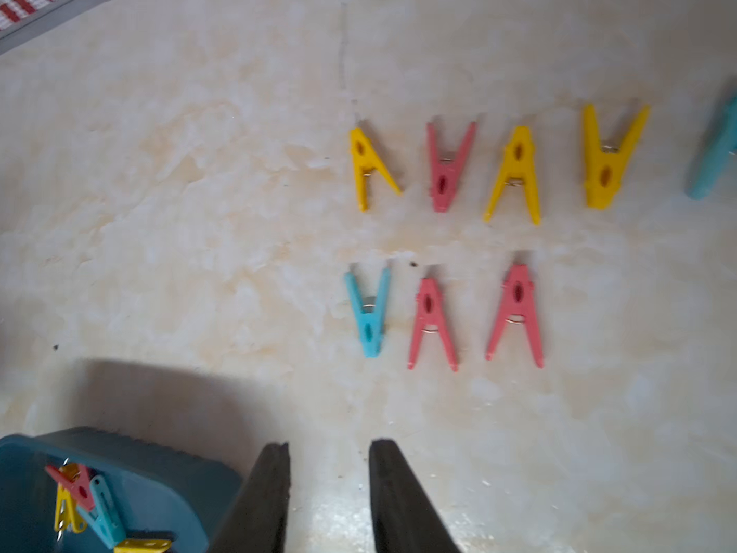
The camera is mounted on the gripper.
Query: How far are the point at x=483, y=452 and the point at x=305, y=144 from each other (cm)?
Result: 23.4 cm
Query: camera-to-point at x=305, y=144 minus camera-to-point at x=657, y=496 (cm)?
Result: 6.4 cm
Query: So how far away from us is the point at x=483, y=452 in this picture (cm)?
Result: 22.6 cm
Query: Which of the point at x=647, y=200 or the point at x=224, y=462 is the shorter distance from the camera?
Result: the point at x=647, y=200
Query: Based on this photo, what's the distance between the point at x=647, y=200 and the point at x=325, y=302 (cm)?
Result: 19.8 cm
